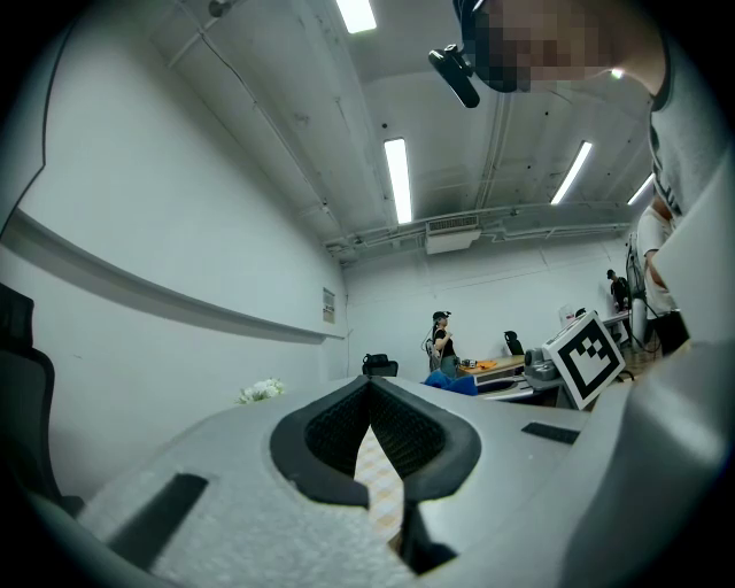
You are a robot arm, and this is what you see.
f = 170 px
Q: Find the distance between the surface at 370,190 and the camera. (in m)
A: Around 2.32 metres
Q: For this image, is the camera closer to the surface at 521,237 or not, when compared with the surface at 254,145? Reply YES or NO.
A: NO
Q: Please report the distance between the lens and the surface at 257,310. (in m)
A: Around 1.50 metres
